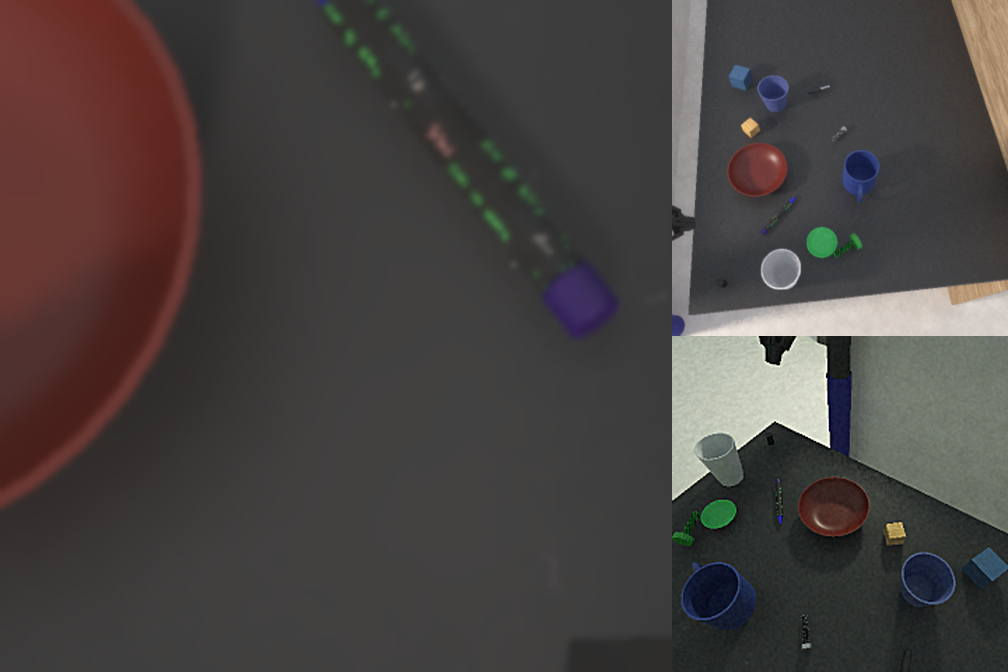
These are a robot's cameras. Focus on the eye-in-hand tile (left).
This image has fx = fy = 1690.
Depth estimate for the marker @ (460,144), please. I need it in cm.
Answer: I'd say 40.5 cm.
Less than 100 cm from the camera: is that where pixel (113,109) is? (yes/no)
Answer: Yes
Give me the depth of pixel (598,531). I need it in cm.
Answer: It's 38.9 cm away.
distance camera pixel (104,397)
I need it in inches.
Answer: 15.5 in, roughly.
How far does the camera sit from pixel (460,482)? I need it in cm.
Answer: Around 39.9 cm.
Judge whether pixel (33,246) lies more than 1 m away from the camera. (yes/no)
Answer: No
